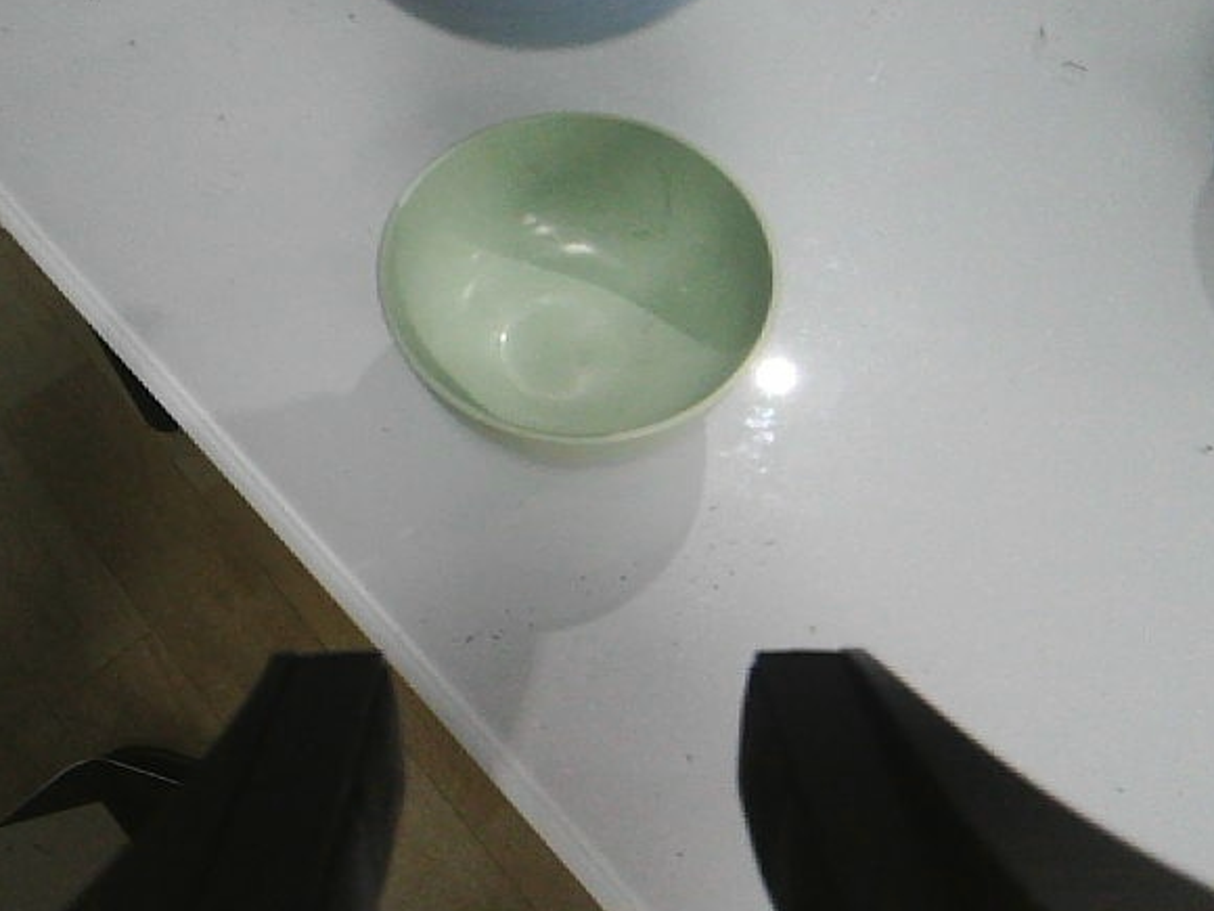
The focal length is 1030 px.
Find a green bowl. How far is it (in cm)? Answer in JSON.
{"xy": [578, 267], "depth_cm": 38.9}
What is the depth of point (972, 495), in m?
0.375
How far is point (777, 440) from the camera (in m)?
0.382
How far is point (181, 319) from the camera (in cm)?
39.9
